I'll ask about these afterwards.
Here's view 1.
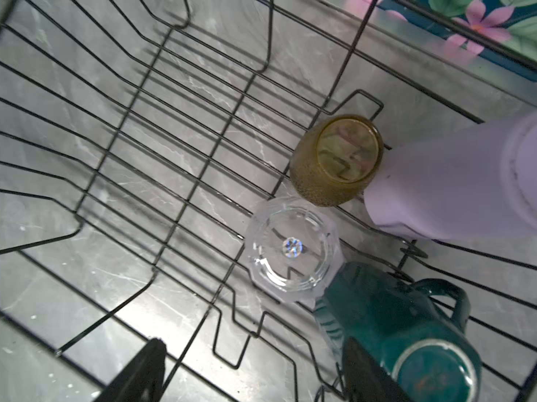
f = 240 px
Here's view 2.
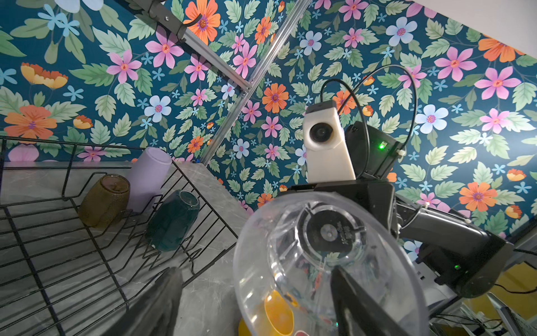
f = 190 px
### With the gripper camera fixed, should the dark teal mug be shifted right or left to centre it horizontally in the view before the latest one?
left

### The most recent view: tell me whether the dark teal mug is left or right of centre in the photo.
left

